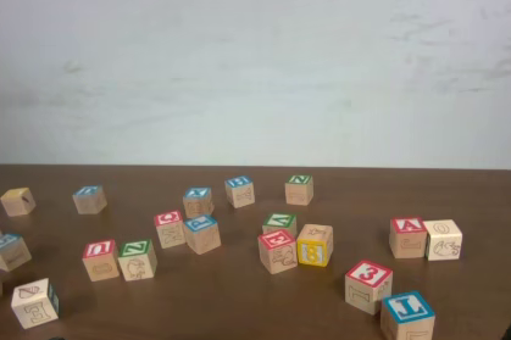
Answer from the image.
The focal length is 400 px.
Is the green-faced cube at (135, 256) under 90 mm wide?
yes

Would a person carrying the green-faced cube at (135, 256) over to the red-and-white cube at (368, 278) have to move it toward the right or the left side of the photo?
right

